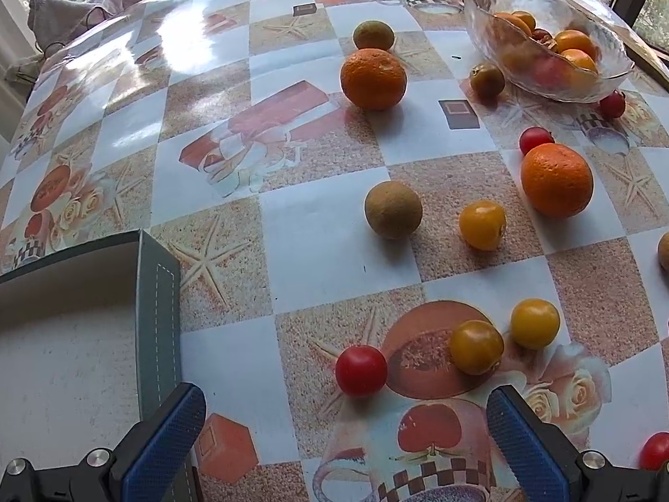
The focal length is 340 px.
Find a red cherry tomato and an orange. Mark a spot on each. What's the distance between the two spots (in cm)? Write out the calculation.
Red cherry tomato: at (360, 368), depth ≈ 12.0 cm
Orange: at (555, 177), depth ≈ 12.4 cm
Difference across the image ≈ 11.8 cm
Depth difference = 12.4 - 12.0 = 0.4 cm
Total distance = sqrt(difference across the image^2 + depth difference^2) = sqrt(11.8^2 + 0.4^2) = 11.8 cm
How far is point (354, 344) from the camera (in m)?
0.140
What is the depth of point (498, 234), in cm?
13.3
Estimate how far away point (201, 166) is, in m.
0.172
